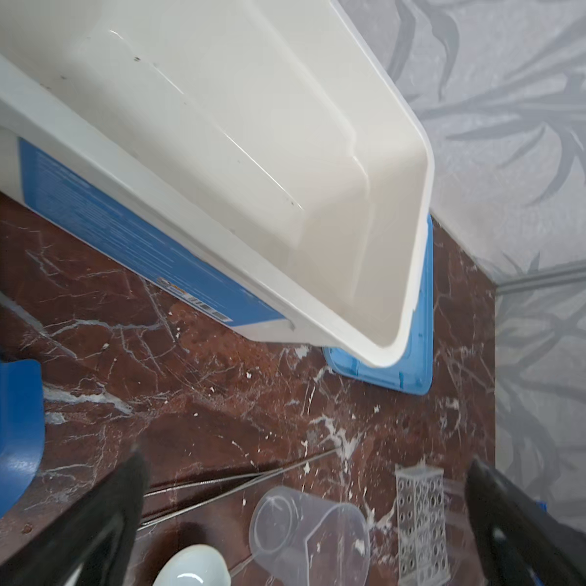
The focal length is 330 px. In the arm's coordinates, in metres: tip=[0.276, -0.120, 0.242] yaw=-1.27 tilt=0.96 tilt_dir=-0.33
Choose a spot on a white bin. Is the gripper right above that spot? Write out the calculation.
White bin: pixel (212, 131)
Spot straight below the gripper: (113, 418)
Error right in the image ≈ 0.063 m
Error up in the image ≈ 0.283 m
Image right, in the arm's axes = (cos(yaw), sin(yaw)) = (cos(-1.27), sin(-1.27)) = (0.296, -0.955)
Image up, in the arm's axes = (-sin(yaw), cos(yaw)) = (0.955, 0.296)
Move = error right × image right + error up × image up = 0.063 × (0.296, -0.955) + 0.283 × (0.955, 0.296) = (0.289, 0.024) m
Goal = tip + move = (0.276, -0.120) + (0.289, 0.024) = (0.565, -0.096) m
Length of the move = √(0.289² + 0.024²) = 0.290 m
Lined up (within 0.02 m)? 0.290 ≥ 0.02, so no
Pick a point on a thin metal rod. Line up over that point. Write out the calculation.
Thin metal rod: pixel (163, 517)
Spot straight below the gripper: (113, 418)
Error right in the image ≈ 0.048 m
Error up in the image ≈ -0.078 m
Image right, in the arm's axes = (cos(yaw), sin(yaw)) = (cos(-1.27), sin(-1.27)) = (0.296, -0.955)
Image up, in the arm's axes = (-sin(yaw), cos(yaw)) = (0.955, 0.296)
Move = error right × image right + error up × image up = 0.048 × (0.296, -0.955) + (-0.078) × (0.955, 0.296) = (-0.060, -0.069) m
Goal = tip + move = (0.276, -0.120) + (-0.060, -0.069) = (0.216, -0.189) m
Length of the move = √((-0.060)² + (-0.069)²) = 0.091 m
Lined up before the move (within 0.02 m)? 0.091 ≥ 0.02, so no
